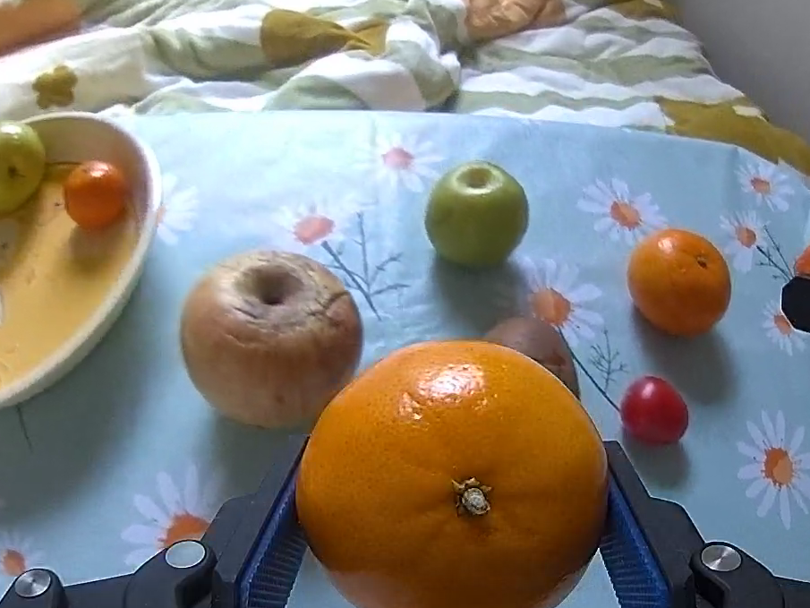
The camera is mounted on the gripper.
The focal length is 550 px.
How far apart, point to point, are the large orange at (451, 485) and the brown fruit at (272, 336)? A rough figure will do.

12 centimeters.

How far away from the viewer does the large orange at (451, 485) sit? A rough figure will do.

8 centimeters.

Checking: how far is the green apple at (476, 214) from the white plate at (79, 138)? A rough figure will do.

25 centimeters.

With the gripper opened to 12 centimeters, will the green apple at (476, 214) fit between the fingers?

Yes.

